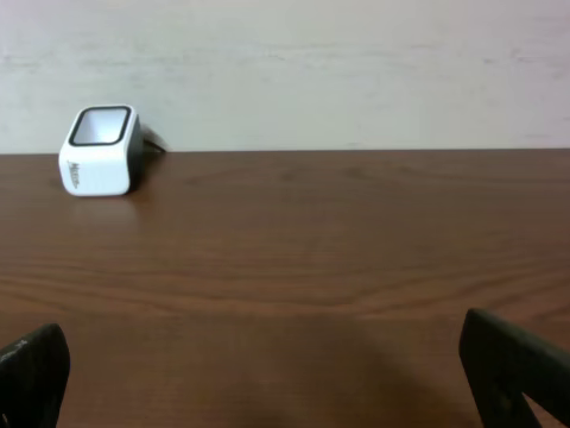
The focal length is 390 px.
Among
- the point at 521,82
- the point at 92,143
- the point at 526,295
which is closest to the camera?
the point at 526,295

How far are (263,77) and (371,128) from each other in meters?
0.18

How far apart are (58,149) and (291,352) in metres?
0.54

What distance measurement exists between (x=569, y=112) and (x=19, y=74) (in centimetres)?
81.1

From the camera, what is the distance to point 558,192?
19.42 inches

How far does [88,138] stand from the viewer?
0.48m

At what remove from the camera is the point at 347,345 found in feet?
0.96

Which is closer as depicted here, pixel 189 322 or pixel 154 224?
pixel 189 322

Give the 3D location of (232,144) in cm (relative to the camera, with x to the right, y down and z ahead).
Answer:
(-8.4, -11.0, 60.5)

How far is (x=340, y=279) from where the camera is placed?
35.4 centimetres

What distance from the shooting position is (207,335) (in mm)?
296

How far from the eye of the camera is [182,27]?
20.33 inches

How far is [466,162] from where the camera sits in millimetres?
569

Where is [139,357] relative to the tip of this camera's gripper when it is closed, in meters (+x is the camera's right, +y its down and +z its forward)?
(-0.100, 0.072, 0.183)

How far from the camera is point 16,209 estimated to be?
1.490ft

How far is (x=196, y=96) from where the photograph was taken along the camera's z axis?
566 mm

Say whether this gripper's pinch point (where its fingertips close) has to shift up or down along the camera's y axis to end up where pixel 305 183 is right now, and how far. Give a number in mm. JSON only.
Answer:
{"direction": "up", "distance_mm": 74}

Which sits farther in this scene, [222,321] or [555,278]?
[555,278]

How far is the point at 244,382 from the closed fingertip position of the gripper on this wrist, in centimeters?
18.8

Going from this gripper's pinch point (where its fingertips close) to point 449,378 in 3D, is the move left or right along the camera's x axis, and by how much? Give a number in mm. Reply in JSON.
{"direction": "right", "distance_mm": 118}

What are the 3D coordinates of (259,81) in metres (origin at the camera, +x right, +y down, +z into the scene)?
(-0.038, -0.192, 0.556)

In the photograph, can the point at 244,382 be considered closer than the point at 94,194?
Yes

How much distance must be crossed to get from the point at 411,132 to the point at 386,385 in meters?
0.43

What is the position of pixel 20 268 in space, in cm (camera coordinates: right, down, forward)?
(-26.3, 5.4, 36.2)

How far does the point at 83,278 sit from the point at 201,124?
12.48 inches

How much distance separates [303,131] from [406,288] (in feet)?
1.07

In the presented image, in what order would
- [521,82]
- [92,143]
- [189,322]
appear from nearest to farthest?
[189,322] → [92,143] → [521,82]
